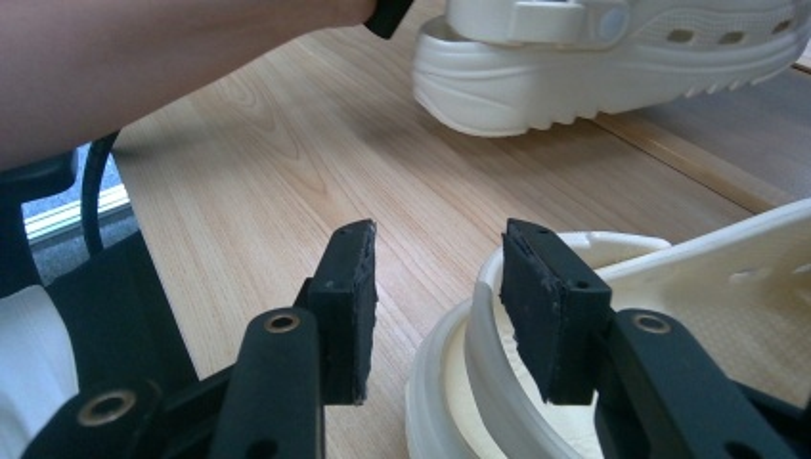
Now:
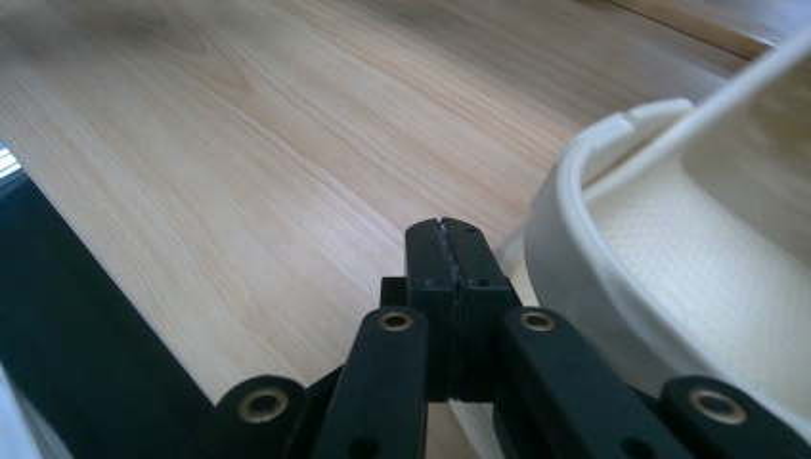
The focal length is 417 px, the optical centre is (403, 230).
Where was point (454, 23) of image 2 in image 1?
[511, 163]
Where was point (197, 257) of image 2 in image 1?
hidden
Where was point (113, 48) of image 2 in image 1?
[230, 146]
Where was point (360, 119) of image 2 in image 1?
[413, 237]
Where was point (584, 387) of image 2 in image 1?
on the gripper
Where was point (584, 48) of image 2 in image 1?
[628, 202]
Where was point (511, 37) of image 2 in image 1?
[561, 182]
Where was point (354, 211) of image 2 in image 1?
[392, 320]
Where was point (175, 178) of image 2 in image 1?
[251, 263]
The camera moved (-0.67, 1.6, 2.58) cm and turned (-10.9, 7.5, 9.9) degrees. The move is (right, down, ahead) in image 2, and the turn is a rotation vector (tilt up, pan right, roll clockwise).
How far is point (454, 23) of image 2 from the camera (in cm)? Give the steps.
Match in image 1: (511, 163)
Lens distortion: small
Without the rotation = (511, 163) rotated by (10.9, -7.5, -9.9) degrees = (438, 67)
Disparity in y = 67 − 23 = 44 px
Pixels from centre = 67 − 230 = -163 px
Depth = (focal length × move down − pixels from centre × move ahead) / disparity = (417 × 1.6 − (-163) × 2.58) / 44 = (667.2 − (-420.54)) / 44 = 1087.74 / 44 = 24.7 cm
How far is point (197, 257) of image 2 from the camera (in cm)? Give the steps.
Match in image 1: hidden, so can't triangulate
Estimated depth ≈ 16.6 cm
